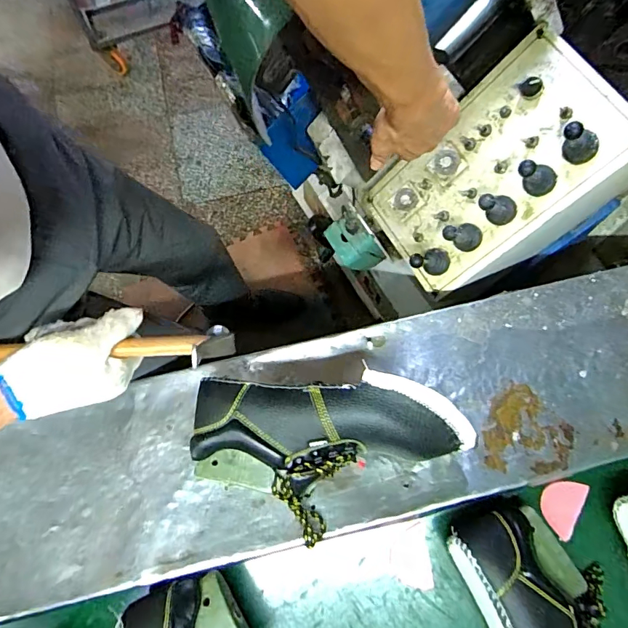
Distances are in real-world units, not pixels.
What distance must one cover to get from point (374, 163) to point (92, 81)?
1.505 meters

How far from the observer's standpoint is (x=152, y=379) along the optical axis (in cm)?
56.3

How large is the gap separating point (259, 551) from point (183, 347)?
241 millimetres

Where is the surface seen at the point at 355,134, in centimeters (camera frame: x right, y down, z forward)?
(5.6, -24.2, 60.2)

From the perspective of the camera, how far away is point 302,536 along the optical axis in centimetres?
48.5

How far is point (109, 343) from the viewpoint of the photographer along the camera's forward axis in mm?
410

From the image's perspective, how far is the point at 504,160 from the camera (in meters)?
0.630

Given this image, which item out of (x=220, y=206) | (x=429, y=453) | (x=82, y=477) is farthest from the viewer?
(x=220, y=206)

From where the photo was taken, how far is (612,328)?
57.6 cm

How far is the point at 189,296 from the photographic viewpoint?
0.977m

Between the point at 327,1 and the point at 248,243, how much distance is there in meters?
1.164

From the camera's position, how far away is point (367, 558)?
538 mm

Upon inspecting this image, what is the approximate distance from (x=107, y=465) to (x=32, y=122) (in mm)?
400

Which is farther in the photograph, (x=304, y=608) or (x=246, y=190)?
(x=246, y=190)

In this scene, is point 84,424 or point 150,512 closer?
point 150,512

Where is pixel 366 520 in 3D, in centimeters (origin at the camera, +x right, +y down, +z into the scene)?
(5.9, 23.1, 49.8)

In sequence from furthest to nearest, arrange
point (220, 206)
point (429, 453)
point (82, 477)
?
point (220, 206) > point (82, 477) > point (429, 453)

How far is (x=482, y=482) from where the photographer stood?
1.668ft

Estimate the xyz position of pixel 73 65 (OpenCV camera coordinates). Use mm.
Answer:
(-882, -908, 1633)

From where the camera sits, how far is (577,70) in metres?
0.576

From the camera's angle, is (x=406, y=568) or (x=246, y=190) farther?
(x=246, y=190)

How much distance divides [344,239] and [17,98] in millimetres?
472

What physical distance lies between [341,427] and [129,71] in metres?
1.689
